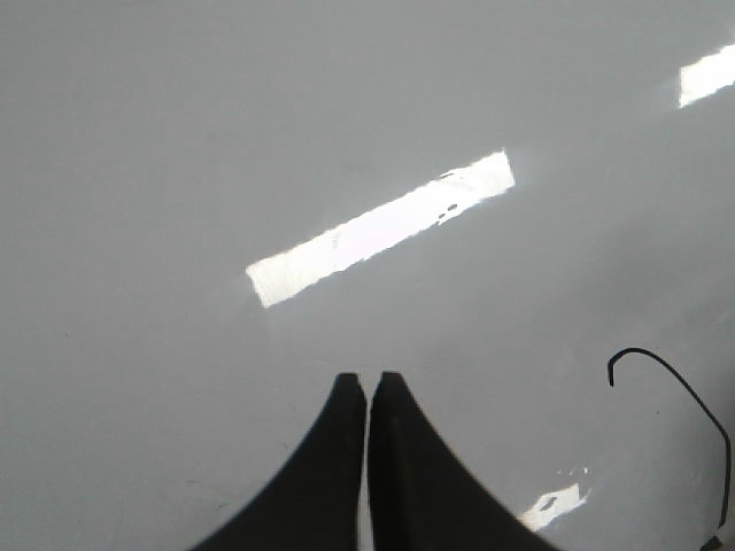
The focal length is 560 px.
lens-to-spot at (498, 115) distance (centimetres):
37.4
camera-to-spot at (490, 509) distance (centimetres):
7.0
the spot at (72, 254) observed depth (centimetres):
31.1
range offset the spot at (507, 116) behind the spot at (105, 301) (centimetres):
7.4
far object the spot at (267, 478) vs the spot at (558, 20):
spot at (558, 20)
